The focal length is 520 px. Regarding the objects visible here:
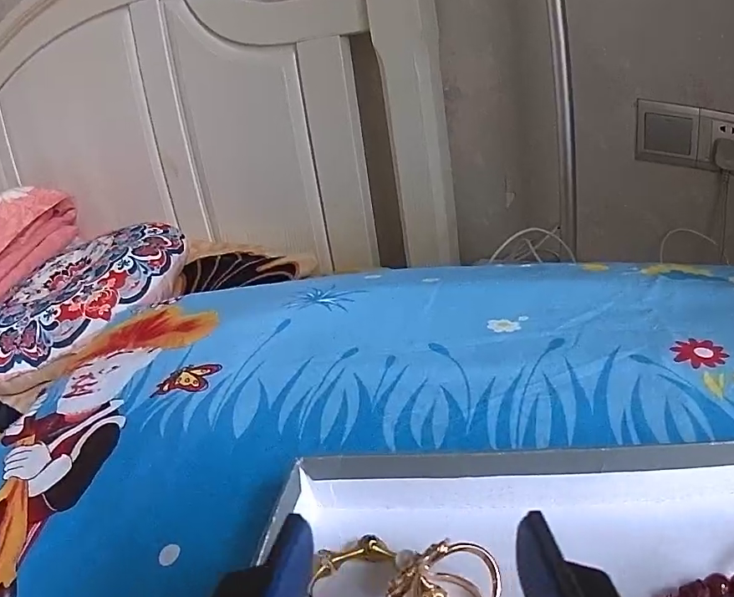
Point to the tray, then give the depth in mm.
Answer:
(585, 464), 180 mm

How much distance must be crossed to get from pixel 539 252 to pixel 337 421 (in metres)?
0.455

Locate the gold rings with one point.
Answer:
(443, 593)

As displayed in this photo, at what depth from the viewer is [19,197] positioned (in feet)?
2.925

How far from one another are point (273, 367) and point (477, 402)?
13.2cm

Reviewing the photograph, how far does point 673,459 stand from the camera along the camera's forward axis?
171 mm

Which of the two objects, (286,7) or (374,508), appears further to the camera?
(286,7)

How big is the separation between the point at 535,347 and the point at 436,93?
18.48 inches

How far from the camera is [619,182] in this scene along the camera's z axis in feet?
2.098

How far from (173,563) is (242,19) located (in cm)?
74.1

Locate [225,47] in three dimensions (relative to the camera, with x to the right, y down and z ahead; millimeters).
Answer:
(-225, -401, 723)

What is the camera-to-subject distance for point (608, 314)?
31.7cm

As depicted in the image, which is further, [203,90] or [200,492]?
[203,90]

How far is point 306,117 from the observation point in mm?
735

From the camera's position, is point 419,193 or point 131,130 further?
point 131,130

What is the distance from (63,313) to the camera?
55.2 cm

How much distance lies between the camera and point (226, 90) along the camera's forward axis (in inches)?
29.90

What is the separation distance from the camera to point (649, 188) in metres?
0.625

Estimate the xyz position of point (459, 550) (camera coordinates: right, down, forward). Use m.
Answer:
(0.033, 0.091, 0.169)
